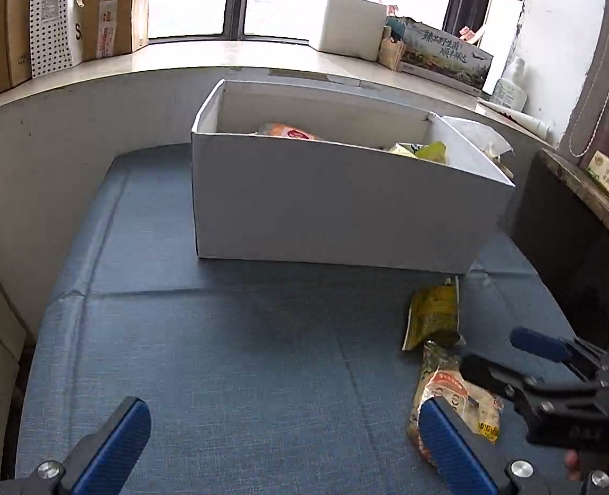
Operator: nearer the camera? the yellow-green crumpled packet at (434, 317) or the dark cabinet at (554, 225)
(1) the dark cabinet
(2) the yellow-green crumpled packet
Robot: 2
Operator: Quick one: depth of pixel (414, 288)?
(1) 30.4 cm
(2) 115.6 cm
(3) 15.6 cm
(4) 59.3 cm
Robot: 1
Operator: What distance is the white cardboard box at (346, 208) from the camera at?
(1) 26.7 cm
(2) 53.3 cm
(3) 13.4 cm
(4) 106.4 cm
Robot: 1
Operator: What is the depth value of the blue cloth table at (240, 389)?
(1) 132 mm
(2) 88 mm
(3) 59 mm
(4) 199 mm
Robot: 4
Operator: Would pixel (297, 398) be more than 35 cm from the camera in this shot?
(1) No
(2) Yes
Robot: 1
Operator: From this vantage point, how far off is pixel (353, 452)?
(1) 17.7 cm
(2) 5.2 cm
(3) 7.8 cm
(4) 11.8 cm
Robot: 1
